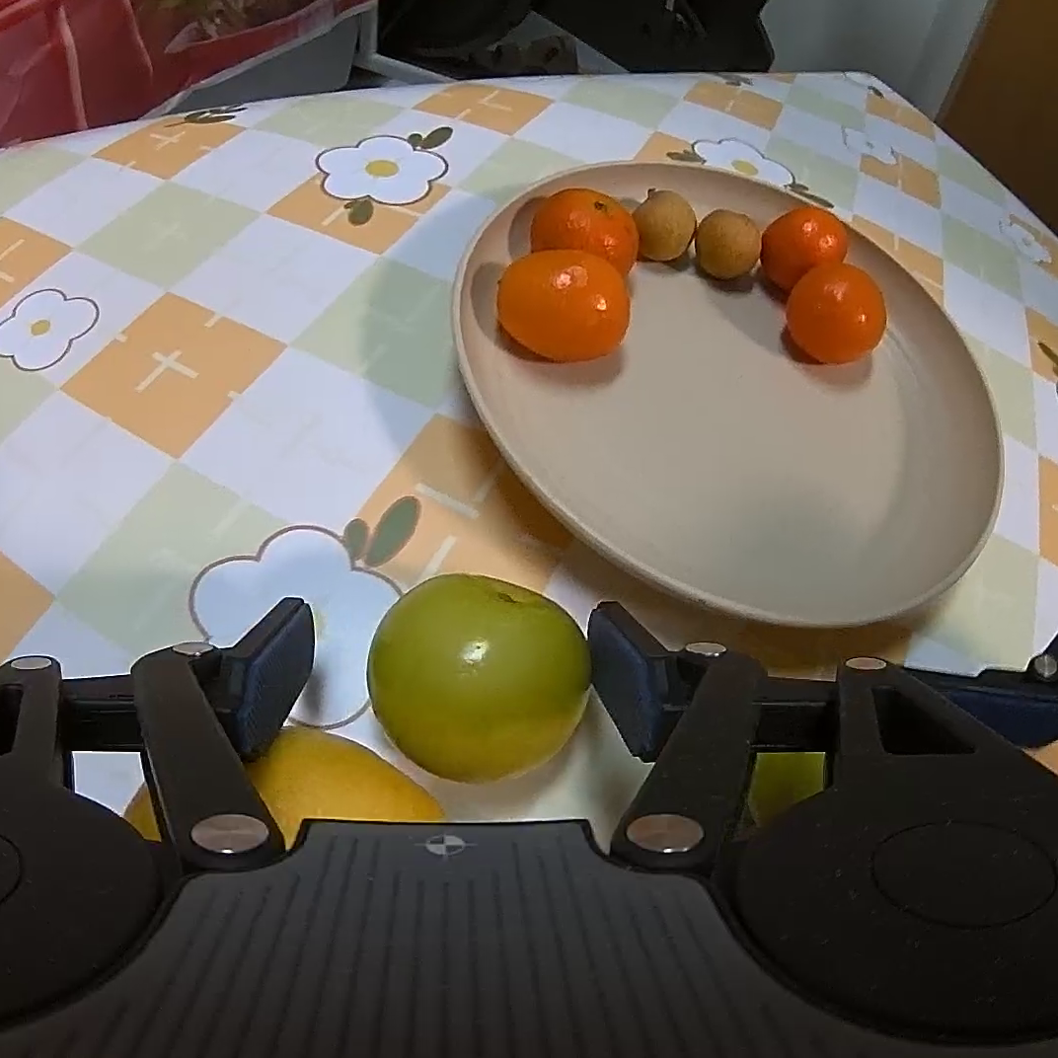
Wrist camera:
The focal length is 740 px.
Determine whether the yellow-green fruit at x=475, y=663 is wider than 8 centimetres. Nope.
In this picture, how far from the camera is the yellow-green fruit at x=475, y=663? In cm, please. 12.9 centimetres.
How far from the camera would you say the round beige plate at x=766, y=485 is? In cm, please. 21.4 centimetres.
